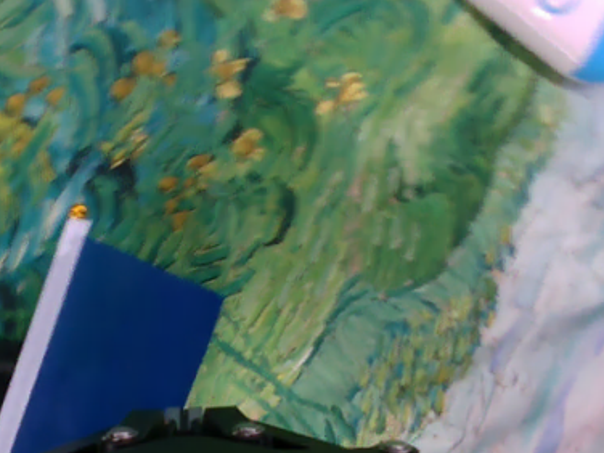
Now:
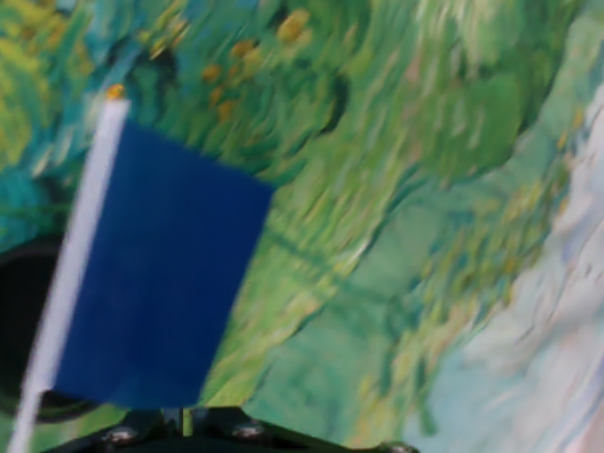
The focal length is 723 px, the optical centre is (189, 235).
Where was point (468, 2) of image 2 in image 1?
[407, 126]
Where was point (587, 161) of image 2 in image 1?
[512, 276]
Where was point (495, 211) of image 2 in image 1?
[428, 322]
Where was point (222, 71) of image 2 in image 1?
[178, 182]
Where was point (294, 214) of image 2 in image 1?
[241, 323]
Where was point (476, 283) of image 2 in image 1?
[411, 392]
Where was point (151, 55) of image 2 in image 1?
[112, 165]
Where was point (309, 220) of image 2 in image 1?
[255, 329]
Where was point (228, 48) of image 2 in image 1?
[185, 162]
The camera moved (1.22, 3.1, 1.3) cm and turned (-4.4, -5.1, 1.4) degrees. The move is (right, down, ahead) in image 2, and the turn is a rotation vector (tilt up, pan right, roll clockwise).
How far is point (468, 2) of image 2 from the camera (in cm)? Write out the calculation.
Match in image 1: (407, 126)
Lens distortion: small
Without the rotation = (407, 126) rotated by (4.4, 5.1, -1.4) degrees = (480, 58)
Parallax in y = 58 - 2 = 56 px
Pixels from centre = 58 - 235 = -177 px
Depth = (focal length · move down - pixels from centre · move ahead) / parallax = (723 · 3.1 - (-177) · 1.3) / 56 = (2241.3 - (-230.1)) / 56 = 2471.4 / 56 = 44.1 cm
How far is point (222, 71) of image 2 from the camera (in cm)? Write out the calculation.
Match in image 1: (178, 182)
Lens distortion: small
Without the rotation = (178, 182) rotated by (4.4, 5.1, -1.4) degrees = (241, 125)
Parallax in y = 125 - 71 = 54 px
Pixels from centre = 125 - 235 = -110 px
Depth = (focal length · move down - pixels from centre · move ahead) / parallax = (723 · 3.1 - (-110) · 1.3) / 54 = (2241.3 - (-143)) / 54 = 2384.3 / 54 = 44.2 cm
